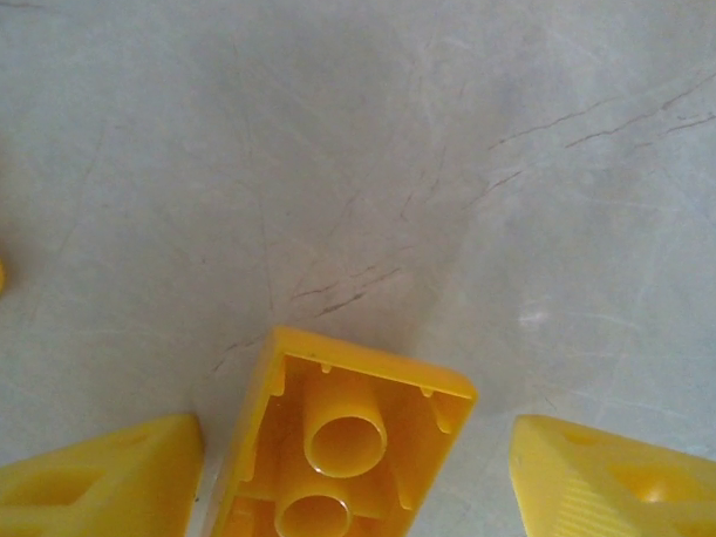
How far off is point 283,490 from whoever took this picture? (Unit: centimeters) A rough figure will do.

8

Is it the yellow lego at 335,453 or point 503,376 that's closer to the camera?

yellow lego at 335,453

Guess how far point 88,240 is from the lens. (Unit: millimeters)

76

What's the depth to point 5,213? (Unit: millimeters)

72

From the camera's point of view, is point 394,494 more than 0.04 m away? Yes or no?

yes

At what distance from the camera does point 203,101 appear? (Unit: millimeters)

71

